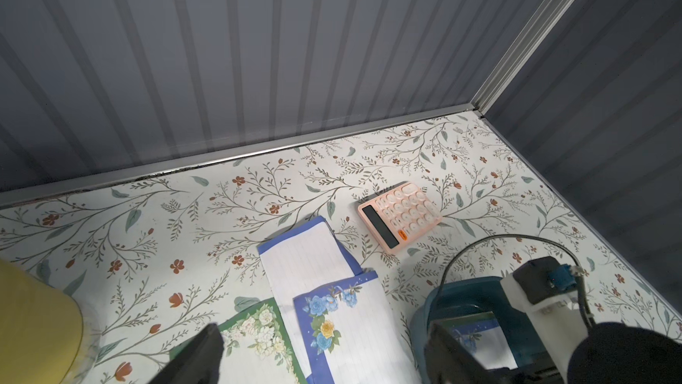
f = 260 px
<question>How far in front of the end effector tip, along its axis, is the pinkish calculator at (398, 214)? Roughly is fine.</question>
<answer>Approximately 30 cm.</answer>
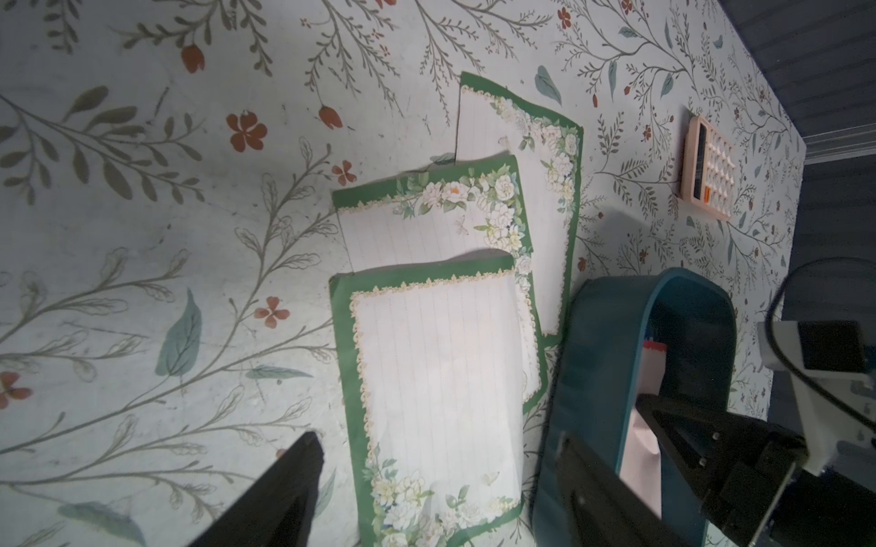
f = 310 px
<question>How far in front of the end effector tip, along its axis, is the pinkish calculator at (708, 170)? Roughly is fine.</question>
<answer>Approximately 28 cm.</answer>
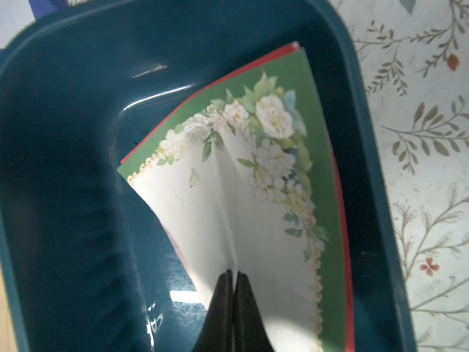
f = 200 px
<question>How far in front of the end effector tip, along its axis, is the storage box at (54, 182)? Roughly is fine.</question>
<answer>Approximately 3 cm.</answer>
